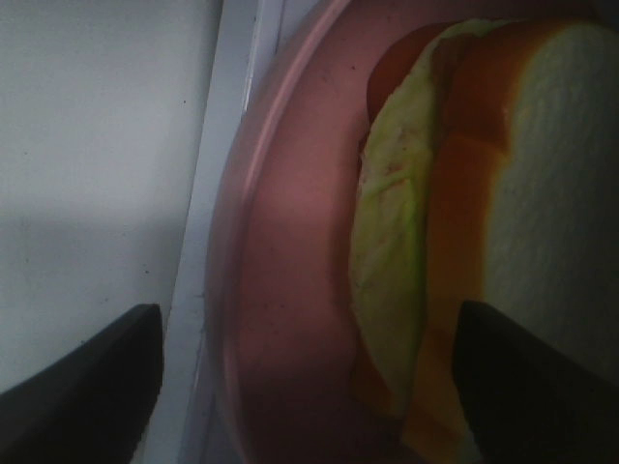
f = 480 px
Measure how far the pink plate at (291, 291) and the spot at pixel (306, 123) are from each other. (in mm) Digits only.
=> 55
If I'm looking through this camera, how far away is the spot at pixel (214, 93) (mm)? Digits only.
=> 165
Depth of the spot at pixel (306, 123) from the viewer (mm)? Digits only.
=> 156
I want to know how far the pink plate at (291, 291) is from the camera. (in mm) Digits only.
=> 161
